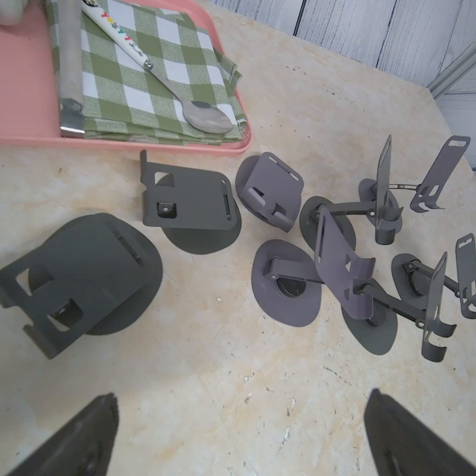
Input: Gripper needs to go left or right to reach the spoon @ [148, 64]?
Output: left
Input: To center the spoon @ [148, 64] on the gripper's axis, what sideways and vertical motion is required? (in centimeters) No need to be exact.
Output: 8 to the left, 12 up
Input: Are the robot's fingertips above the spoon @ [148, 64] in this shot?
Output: no
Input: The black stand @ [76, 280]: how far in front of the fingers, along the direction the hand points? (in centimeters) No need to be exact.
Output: 8
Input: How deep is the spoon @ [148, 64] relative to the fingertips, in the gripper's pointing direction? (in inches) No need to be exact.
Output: 10
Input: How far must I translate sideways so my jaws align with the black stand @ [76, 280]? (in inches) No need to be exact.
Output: 4 to the left
